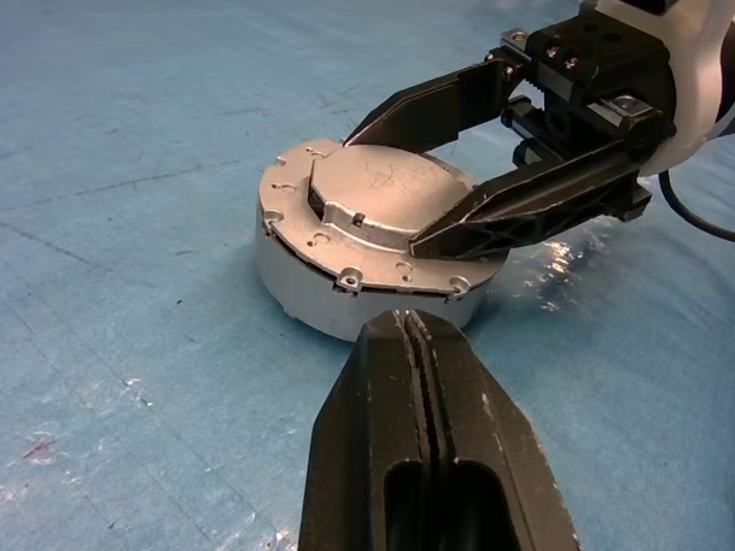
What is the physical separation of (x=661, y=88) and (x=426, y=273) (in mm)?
98

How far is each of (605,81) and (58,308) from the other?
0.20m

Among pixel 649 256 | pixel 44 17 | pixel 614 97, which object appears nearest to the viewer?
pixel 614 97

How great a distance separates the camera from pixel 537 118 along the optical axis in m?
0.19

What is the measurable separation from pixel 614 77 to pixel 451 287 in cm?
8.4

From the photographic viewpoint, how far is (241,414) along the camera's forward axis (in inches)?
5.96

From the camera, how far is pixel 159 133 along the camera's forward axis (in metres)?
0.27

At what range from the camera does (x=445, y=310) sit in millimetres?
159

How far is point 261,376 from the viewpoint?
16.2 cm

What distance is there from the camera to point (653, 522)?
155 mm

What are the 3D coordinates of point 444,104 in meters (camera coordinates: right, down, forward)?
(0.030, -0.066, 0.183)

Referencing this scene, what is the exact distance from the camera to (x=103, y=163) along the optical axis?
0.24 meters

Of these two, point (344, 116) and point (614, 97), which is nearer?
point (614, 97)

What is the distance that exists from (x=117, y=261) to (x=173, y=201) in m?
0.05

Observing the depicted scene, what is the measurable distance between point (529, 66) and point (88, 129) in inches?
8.97

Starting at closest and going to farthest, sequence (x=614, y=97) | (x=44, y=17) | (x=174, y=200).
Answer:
1. (x=614, y=97)
2. (x=174, y=200)
3. (x=44, y=17)

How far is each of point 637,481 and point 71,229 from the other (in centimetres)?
23.9

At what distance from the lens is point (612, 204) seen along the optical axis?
161mm

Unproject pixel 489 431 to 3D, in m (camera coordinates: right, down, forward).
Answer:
(0.016, 0.021, 0.063)

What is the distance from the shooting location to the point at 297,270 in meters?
0.16

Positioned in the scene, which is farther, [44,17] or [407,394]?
[44,17]

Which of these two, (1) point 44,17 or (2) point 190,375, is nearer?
(2) point 190,375

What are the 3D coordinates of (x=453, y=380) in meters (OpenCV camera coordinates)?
(0.013, 0.016, 0.070)
